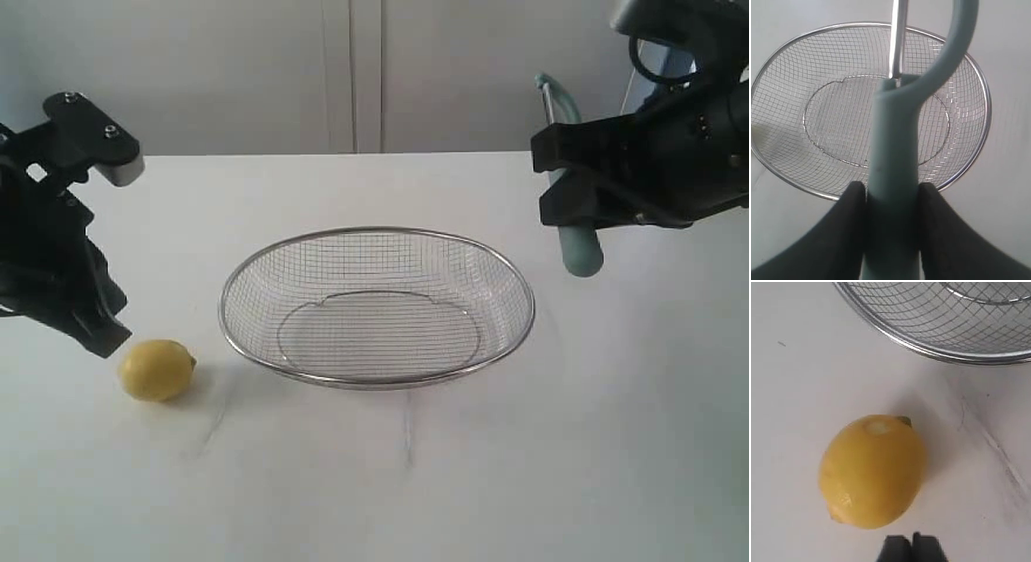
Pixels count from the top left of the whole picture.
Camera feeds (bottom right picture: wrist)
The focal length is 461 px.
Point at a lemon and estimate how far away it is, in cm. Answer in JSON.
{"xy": [872, 472], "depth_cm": 23.6}
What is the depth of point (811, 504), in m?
0.30
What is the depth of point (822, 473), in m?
0.25
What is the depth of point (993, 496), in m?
0.28
